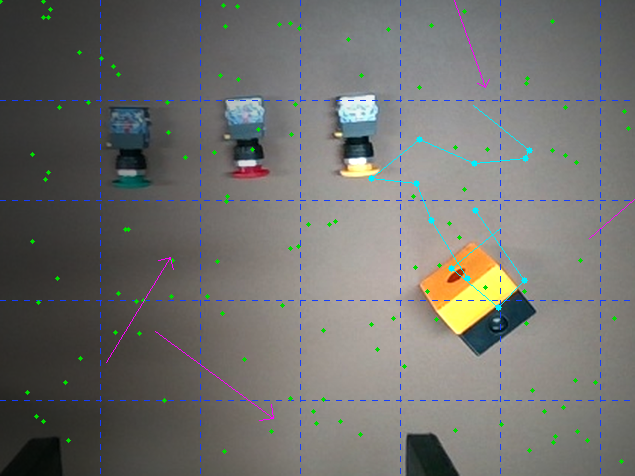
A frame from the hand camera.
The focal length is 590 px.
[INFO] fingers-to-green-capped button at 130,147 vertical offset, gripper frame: 95 mm up.
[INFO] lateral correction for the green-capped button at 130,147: Left.
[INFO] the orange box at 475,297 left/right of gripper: Right.
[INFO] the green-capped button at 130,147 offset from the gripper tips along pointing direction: 405 mm.
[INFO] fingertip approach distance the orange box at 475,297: 379 mm.
